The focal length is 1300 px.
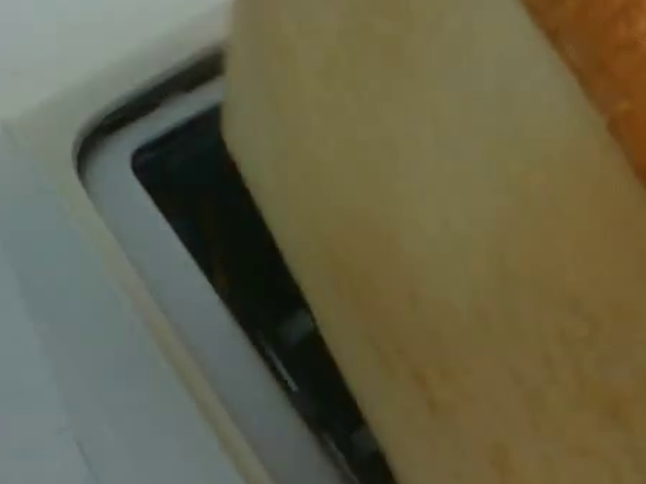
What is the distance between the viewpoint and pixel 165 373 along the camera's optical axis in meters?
0.26

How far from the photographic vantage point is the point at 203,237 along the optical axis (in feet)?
0.90

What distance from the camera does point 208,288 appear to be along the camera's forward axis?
263 millimetres

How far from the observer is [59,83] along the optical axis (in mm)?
514

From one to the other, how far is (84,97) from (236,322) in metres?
0.07

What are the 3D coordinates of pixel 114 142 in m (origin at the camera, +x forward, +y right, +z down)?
(0.285, -0.046, -0.022)

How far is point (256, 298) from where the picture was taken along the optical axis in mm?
265

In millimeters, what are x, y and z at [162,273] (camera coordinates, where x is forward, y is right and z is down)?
(265, -33, 6)

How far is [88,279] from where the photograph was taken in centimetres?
27.4

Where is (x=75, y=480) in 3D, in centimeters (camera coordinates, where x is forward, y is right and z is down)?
(42.3, -7.9, 7.6)

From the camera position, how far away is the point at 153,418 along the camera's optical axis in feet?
0.90

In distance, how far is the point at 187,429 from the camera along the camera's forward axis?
259 millimetres

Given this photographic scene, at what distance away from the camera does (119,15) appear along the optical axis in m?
0.53

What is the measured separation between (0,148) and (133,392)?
65mm
